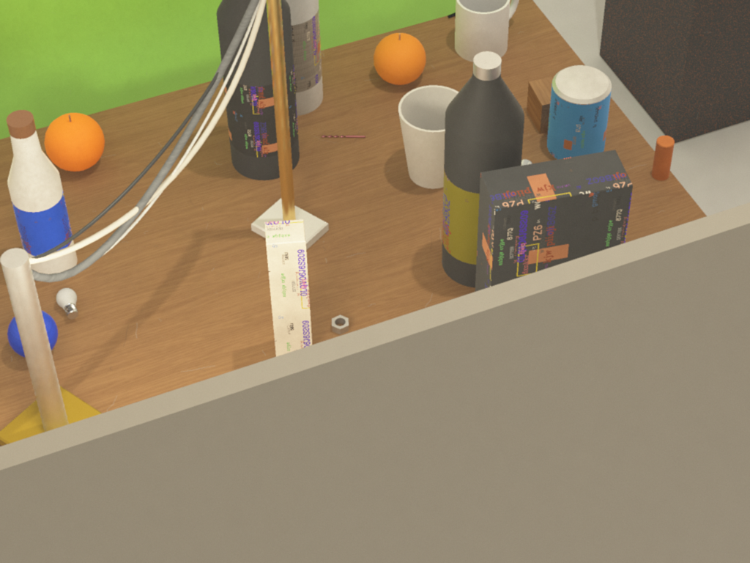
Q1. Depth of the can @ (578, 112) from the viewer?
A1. 2.03 m

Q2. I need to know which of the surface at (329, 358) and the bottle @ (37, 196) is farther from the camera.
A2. The bottle @ (37, 196)

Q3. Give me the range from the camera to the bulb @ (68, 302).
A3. 1.92 m

